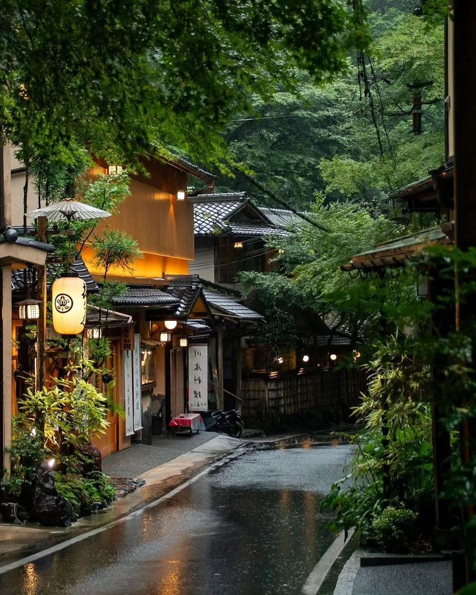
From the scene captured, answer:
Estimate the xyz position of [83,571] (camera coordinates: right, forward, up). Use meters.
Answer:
(-2.03, 11.60, -3.58)

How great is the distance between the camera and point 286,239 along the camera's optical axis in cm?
3731

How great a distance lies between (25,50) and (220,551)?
24.4 ft

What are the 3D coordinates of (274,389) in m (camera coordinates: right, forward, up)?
(1.55, 37.59, -3.88)

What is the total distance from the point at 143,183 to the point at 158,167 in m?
1.74

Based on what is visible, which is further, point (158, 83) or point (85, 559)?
point (85, 559)

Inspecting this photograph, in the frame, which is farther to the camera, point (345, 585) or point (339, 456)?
point (339, 456)

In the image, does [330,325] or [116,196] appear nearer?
[116,196]

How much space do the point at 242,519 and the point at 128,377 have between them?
10260 millimetres

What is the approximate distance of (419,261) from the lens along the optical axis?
519cm

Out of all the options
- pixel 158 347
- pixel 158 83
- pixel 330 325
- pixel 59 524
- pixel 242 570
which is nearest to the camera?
pixel 158 83

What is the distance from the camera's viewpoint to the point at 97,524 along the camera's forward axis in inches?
598

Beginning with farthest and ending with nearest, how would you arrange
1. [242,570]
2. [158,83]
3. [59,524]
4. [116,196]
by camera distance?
1. [116,196]
2. [59,524]
3. [242,570]
4. [158,83]

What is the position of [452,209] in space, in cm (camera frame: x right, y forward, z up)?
(370, 1530, 152)

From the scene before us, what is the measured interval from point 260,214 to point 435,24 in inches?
1299

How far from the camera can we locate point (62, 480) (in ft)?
53.5

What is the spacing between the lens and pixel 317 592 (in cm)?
1047

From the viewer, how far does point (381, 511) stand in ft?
38.4

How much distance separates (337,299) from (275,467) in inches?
716

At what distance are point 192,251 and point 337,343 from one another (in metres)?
11.7

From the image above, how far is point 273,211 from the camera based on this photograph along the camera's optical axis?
48906 millimetres

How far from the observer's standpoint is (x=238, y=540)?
45.0 ft

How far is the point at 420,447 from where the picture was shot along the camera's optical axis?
12.2m
